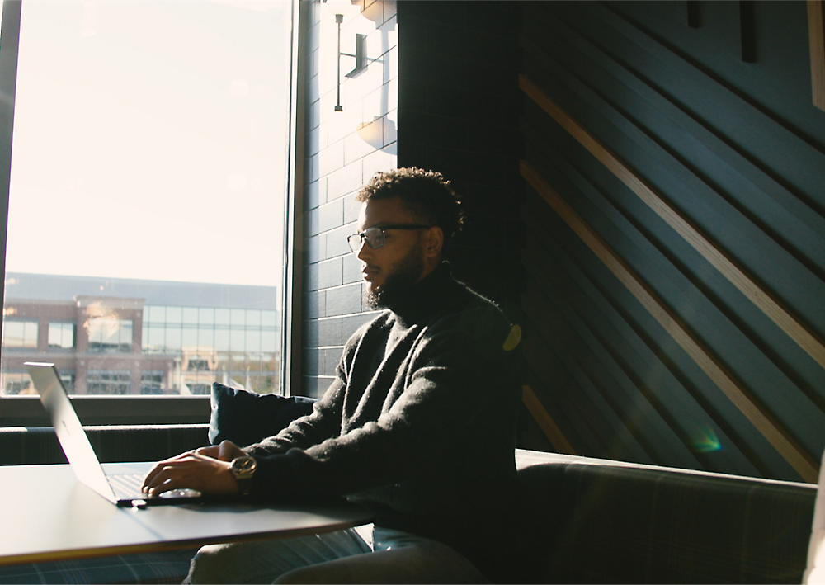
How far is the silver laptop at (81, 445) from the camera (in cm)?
125.1
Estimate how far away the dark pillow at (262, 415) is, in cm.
246.9
